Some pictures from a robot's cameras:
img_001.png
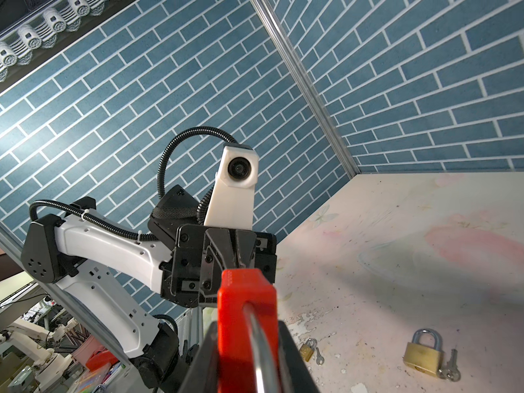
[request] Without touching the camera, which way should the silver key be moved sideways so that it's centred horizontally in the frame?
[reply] left
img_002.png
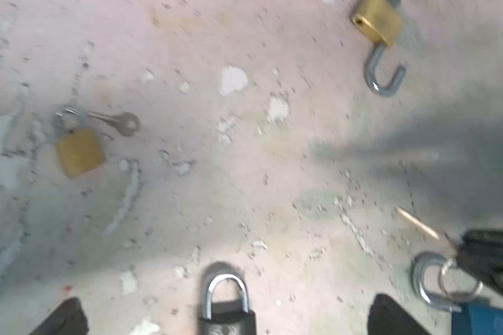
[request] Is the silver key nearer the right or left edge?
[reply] left
